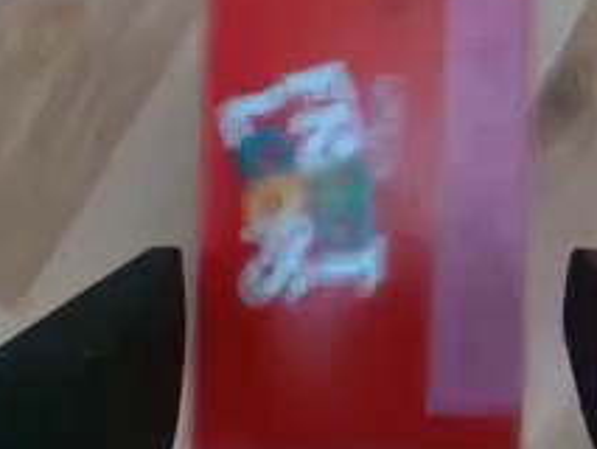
The surface at (550, 369) lies at roughly 9.6 inches from the camera.
The estimated distance from the surface at (222, 35) to the red box at (365, 189) is 1.0 inches.
The red box at (365, 189) is at a depth of 4.5 inches.
